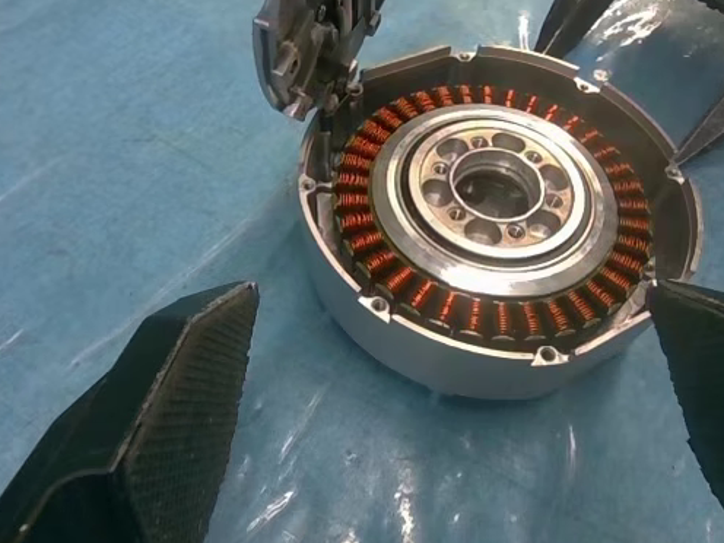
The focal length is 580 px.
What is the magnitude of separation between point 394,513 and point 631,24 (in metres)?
0.209

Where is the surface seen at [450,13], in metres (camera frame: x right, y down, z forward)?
(0.035, -0.101, 0.219)

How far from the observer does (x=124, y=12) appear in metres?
0.207

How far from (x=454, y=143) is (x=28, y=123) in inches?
5.10

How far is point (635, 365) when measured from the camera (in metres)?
0.147

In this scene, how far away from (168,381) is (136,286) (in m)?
0.086

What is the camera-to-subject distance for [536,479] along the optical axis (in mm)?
130

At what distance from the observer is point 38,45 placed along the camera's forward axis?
19.5 centimetres

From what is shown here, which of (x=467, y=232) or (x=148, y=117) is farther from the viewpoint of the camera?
(x=148, y=117)

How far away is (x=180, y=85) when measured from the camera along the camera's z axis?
18.8cm

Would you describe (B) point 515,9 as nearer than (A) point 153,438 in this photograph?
No

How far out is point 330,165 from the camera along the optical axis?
0.142m

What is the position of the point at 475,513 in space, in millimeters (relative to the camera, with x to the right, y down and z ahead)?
(25, 53, 126)

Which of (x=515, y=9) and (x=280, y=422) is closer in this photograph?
(x=280, y=422)

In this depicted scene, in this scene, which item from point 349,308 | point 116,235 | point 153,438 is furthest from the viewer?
point 116,235

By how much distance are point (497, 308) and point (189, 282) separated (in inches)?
3.08

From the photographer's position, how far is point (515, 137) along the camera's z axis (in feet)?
0.477

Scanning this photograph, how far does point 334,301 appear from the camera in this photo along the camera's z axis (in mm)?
127

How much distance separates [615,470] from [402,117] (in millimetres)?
101

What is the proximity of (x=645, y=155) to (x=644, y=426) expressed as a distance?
0.068 metres

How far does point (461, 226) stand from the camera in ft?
0.424

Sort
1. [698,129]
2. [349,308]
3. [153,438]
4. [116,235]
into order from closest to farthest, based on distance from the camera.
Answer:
[153,438]
[349,308]
[116,235]
[698,129]

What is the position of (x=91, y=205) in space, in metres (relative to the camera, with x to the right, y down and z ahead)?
(-0.074, -0.018, 0.160)
